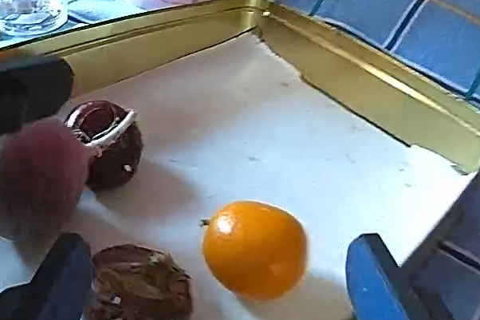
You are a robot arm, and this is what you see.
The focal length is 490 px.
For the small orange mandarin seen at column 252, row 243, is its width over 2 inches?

No.

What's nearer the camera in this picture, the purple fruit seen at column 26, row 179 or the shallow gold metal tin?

The purple fruit.

